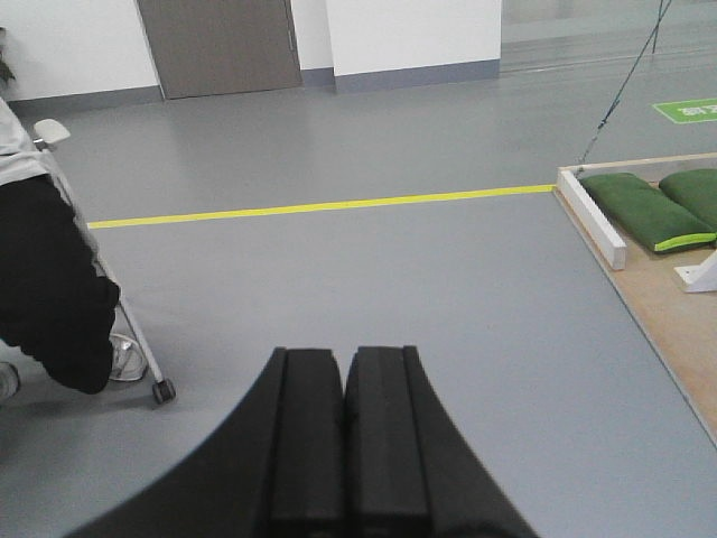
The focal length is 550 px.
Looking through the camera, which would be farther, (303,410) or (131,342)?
(131,342)

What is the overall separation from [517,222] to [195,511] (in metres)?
1.885

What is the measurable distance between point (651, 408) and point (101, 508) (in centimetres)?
114.9

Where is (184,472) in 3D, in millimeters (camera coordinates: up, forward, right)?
(-37, 90, -26)

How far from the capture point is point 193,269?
1.857m

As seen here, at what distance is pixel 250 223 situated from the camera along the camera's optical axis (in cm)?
208.5

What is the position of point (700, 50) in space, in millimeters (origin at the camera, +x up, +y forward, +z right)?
(1097, 3170, 2020)

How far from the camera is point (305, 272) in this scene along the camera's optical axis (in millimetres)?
1763

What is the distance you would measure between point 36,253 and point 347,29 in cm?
254.7

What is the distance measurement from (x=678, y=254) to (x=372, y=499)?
175.7 cm

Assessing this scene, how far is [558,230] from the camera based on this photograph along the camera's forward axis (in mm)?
1793

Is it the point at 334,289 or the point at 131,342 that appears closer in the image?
the point at 131,342

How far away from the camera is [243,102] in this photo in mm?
3456

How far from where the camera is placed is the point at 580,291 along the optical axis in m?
1.524

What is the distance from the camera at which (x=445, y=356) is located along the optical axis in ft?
4.497

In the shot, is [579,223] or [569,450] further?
[579,223]

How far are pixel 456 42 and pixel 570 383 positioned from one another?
2.405 metres

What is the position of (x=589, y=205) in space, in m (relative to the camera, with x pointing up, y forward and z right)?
(0.119, 1.727, 0.757)

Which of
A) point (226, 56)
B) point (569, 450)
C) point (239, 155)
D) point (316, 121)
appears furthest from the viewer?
point (226, 56)

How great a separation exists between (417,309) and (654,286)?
2.046ft

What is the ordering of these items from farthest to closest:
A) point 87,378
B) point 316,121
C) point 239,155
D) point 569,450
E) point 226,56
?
point 226,56
point 316,121
point 239,155
point 87,378
point 569,450

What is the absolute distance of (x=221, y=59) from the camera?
3548 millimetres

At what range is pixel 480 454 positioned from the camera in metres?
1.128
